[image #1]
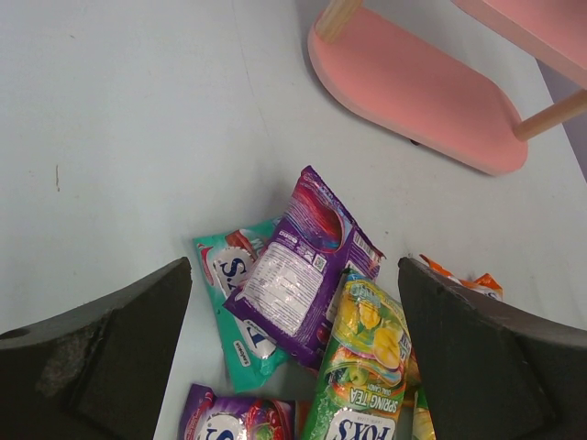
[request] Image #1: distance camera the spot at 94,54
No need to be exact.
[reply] approximately 331 millimetres
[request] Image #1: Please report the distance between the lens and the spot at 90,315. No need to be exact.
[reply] approximately 89 millimetres
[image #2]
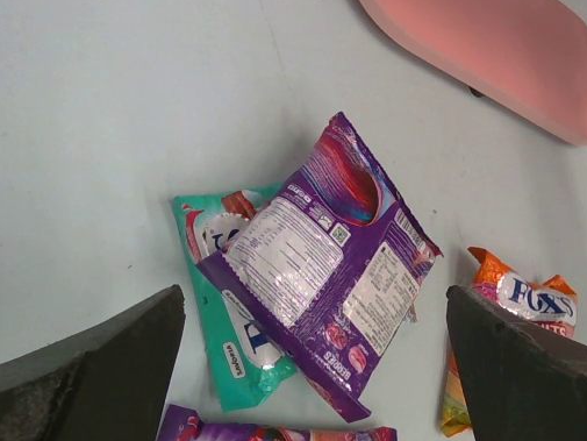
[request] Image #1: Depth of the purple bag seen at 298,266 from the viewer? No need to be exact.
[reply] approximately 294 millimetres
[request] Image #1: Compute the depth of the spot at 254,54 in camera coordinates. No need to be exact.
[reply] approximately 414 millimetres
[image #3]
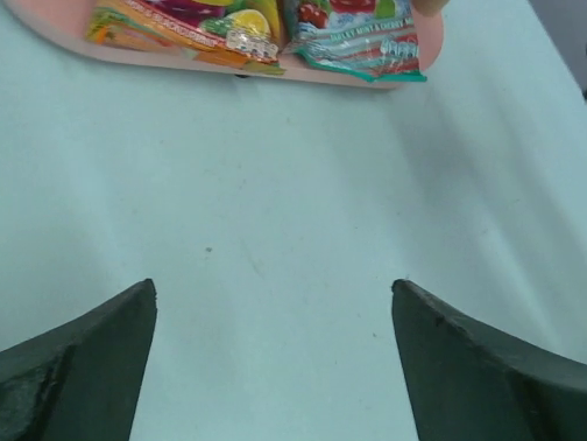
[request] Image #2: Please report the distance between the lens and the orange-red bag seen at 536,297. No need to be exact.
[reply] approximately 375 millimetres
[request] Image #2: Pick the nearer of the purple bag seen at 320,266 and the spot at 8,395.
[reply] the spot at 8,395
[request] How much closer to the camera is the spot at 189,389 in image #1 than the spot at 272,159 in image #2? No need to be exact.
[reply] 49 millimetres
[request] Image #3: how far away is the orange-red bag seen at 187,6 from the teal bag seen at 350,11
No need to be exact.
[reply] approximately 134 millimetres
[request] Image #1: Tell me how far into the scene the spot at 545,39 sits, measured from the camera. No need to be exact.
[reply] approximately 324 millimetres
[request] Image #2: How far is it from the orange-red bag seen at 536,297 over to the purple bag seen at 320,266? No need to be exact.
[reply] approximately 224 millimetres
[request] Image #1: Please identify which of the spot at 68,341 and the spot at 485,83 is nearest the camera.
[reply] the spot at 68,341
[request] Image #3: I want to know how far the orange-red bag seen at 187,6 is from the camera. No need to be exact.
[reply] approximately 306 millimetres
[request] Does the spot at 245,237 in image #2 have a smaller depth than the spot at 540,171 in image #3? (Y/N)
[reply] Y
